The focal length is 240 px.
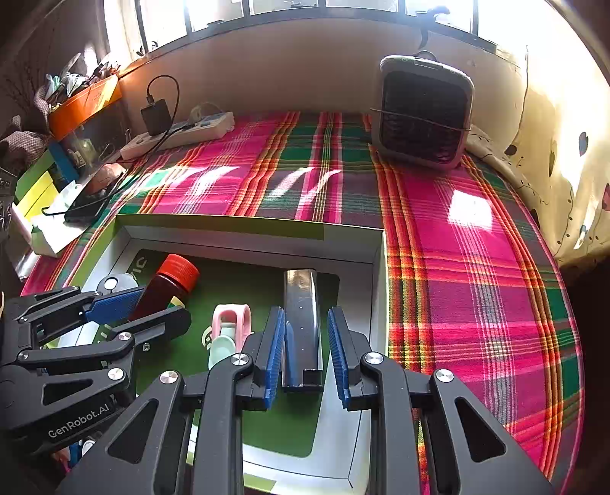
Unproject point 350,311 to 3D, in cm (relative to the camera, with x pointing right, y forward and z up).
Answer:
(3.0, 14.3, -3.5)

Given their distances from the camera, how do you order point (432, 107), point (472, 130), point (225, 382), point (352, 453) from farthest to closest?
point (472, 130) → point (432, 107) → point (352, 453) → point (225, 382)

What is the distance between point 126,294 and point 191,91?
1.571 ft

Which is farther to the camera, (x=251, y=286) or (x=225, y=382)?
(x=251, y=286)

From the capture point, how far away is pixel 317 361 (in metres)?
0.117

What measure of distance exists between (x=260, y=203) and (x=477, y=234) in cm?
21.4

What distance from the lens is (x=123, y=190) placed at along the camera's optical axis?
27.5cm

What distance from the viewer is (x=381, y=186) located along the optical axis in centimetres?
22.5

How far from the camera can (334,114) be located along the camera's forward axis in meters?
0.370

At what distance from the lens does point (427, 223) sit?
0.190 m

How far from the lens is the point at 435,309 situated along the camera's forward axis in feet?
0.461

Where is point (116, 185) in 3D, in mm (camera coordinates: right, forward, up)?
(-304, 280, 114)

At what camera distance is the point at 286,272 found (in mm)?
154

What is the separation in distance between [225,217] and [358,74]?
372mm

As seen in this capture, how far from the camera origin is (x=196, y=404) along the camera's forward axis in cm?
6.4

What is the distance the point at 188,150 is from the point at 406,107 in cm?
32.5

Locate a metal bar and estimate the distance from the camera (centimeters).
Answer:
[300, 316], 13.3 centimeters

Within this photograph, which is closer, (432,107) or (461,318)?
(461,318)
